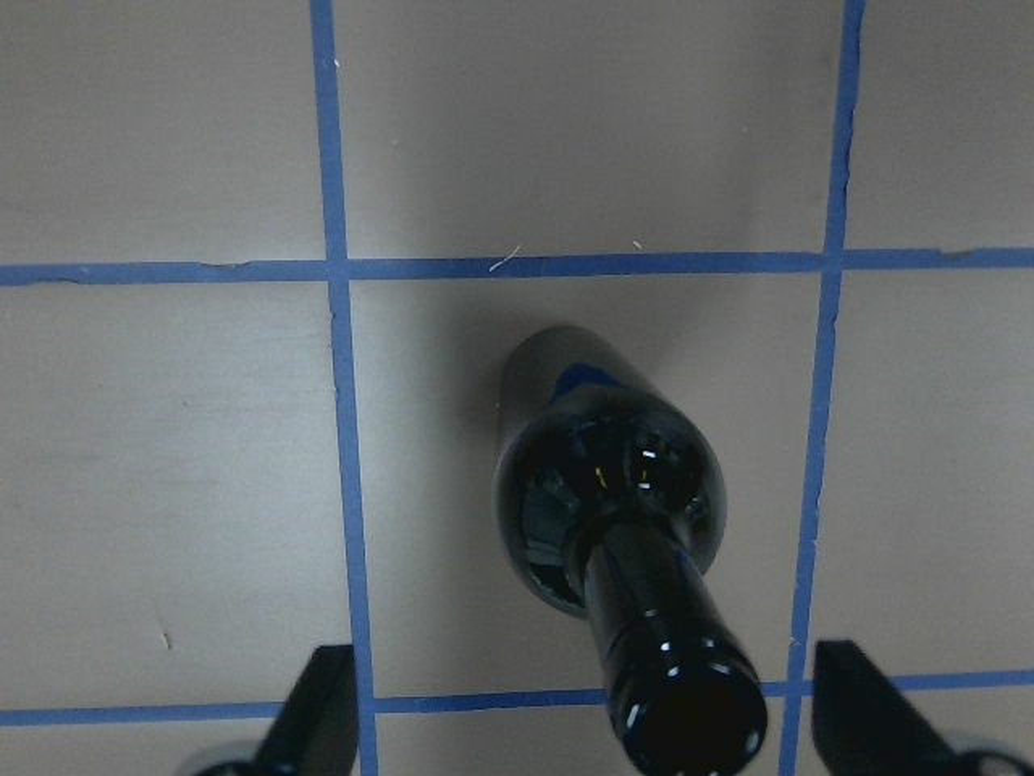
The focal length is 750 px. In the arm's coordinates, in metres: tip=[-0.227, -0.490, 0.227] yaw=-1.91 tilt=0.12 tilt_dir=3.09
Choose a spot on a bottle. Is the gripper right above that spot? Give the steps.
Bottle: pixel (608, 480)
Going straight down, the gripper lands at: (565, 585)
Offset right in the image ≈ 0.014 m
Offset up in the image ≈ 0.022 m
Image right, in the arm's axes = (cos(yaw), sin(yaw)) = (cos(-1.91), sin(-1.91)) = (-0.333, -0.943)
Image up, in the arm's axes = (-sin(yaw), cos(yaw)) = (0.943, -0.333)
Move = offset right × image right + offset up × image up = 0.014 × (-0.333, -0.943) + 0.022 × (0.943, -0.333) = (0.016, -0.021) m
New position = tip + move = (-0.227, -0.490) + (0.016, -0.021) = (-0.211, -0.511) m
Distance to move = √(0.016² + (-0.021)²) = 0.026 m
Lined up (within 0.02 m)? 0.026 ≥ 0.02, so no
